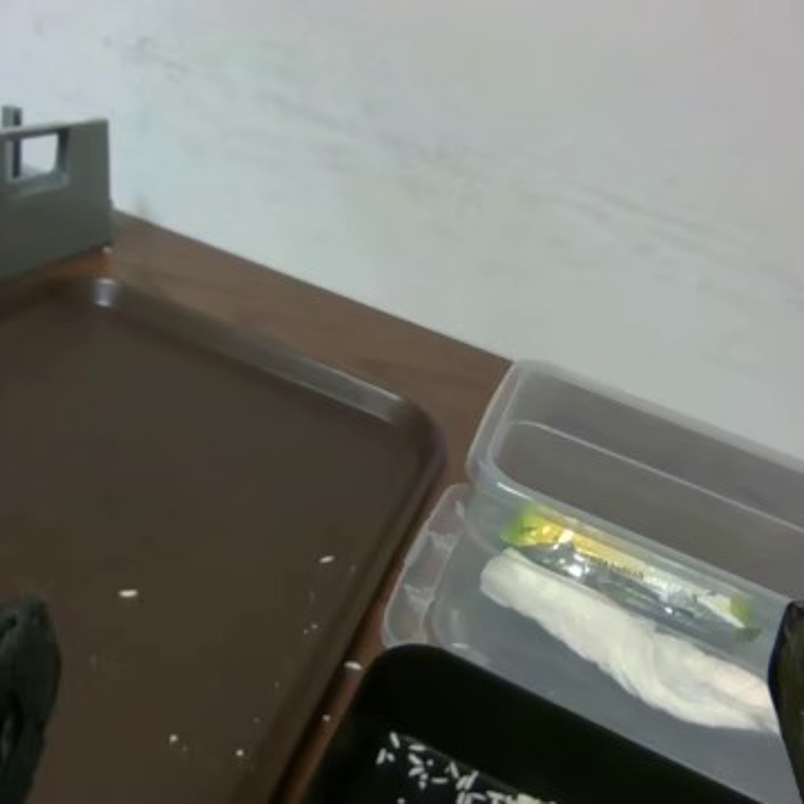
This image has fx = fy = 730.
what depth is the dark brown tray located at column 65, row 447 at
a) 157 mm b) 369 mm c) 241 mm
b) 369 mm
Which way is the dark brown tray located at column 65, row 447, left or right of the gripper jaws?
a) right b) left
b) left
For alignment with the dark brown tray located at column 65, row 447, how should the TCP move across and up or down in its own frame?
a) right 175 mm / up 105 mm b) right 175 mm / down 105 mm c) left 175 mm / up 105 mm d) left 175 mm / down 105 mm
d) left 175 mm / down 105 mm
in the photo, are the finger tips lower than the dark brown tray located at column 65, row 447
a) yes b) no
a) yes
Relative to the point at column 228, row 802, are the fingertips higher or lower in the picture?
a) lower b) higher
b) higher
